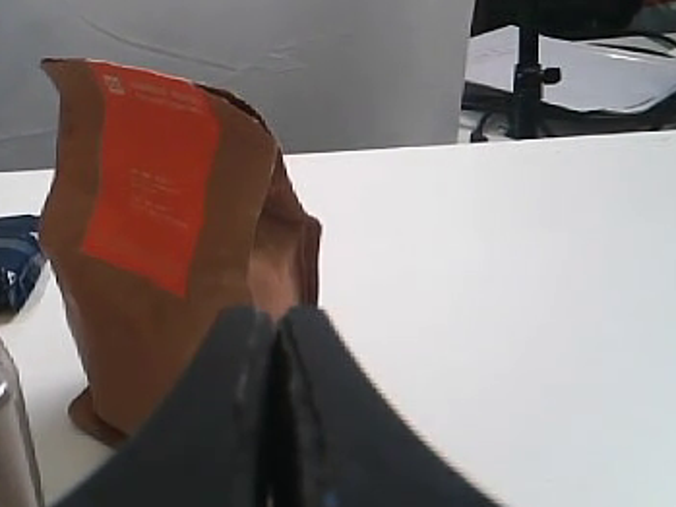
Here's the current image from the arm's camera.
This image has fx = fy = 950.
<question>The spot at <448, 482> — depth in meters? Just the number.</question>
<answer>0.079</answer>
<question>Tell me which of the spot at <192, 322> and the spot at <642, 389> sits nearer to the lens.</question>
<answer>spot at <192, 322></answer>
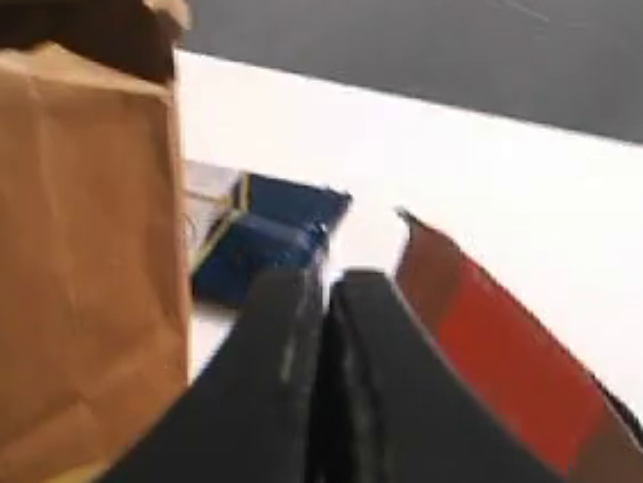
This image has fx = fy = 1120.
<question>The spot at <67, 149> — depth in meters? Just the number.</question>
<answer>0.311</answer>
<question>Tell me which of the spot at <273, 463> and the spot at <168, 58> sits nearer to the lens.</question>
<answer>spot at <273, 463></answer>
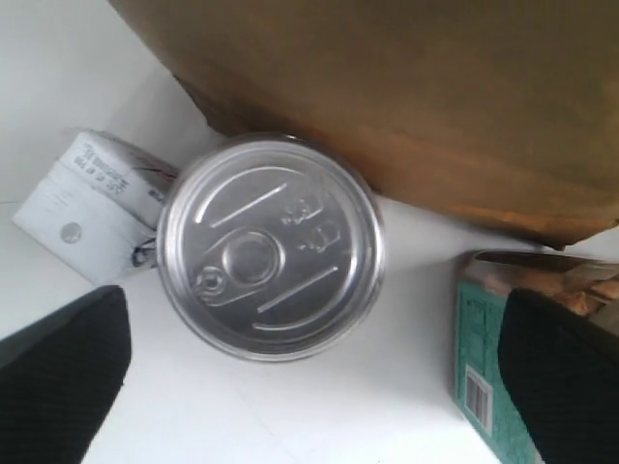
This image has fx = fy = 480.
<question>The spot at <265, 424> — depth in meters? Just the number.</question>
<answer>0.266</answer>
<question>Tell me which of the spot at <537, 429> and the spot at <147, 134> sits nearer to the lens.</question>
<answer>spot at <537, 429></answer>
